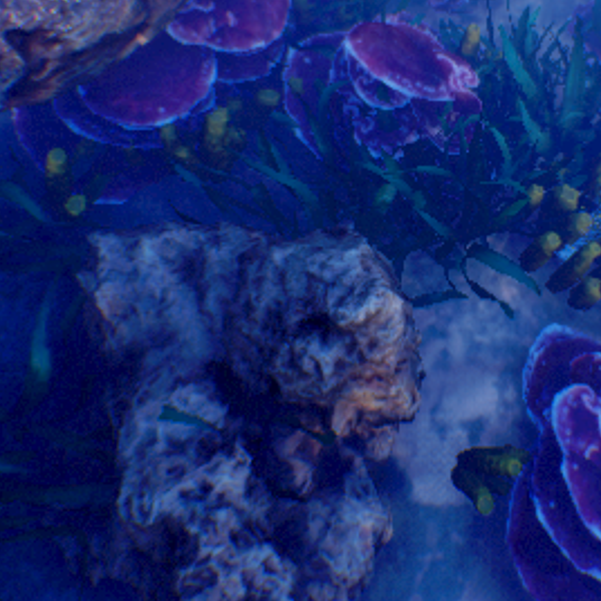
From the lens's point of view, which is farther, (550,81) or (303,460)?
(550,81)

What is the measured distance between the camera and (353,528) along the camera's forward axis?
4.15 m

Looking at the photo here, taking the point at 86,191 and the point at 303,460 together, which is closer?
the point at 303,460

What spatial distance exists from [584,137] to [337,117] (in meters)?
2.01

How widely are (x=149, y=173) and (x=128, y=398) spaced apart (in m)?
2.09

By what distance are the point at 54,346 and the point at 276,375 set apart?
1.66m

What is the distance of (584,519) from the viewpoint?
410 cm

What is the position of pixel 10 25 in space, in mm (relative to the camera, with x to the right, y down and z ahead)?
(-1485, -1469, 4000)

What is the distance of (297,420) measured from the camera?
4.01m

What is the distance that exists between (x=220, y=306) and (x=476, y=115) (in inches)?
91.8

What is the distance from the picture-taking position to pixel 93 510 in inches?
156

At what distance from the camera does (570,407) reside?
4.29 meters

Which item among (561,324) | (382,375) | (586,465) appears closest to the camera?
(382,375)

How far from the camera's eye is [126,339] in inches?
162

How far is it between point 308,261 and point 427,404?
1.67 meters

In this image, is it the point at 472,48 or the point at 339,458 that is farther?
the point at 472,48

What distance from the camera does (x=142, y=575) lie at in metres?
3.89

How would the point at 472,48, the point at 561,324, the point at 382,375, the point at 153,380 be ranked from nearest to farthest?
the point at 382,375 < the point at 153,380 < the point at 561,324 < the point at 472,48

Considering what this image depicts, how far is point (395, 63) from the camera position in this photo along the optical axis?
15.5ft

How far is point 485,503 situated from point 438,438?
54cm

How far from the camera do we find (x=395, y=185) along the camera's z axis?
4.73 meters

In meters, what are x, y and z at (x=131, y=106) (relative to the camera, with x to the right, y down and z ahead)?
(-1.10, -1.34, 5.06)

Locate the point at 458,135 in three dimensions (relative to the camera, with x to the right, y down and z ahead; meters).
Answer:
(1.18, -1.23, 5.13)
